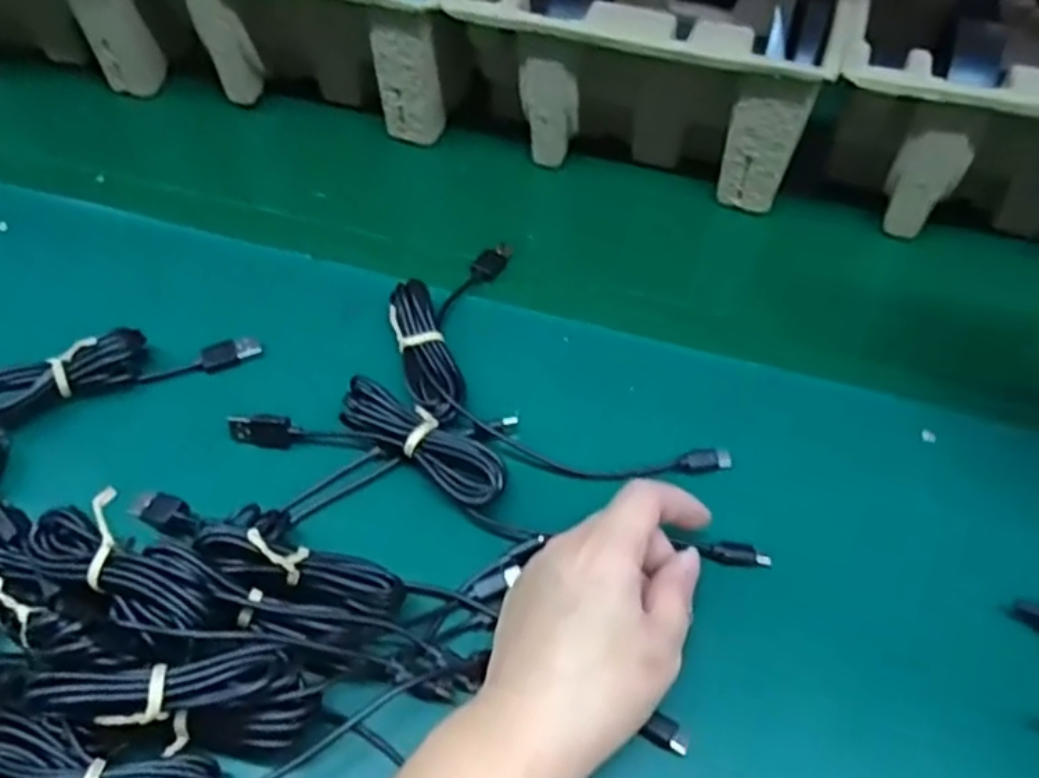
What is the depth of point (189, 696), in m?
0.28
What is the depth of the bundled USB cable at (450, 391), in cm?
41.8
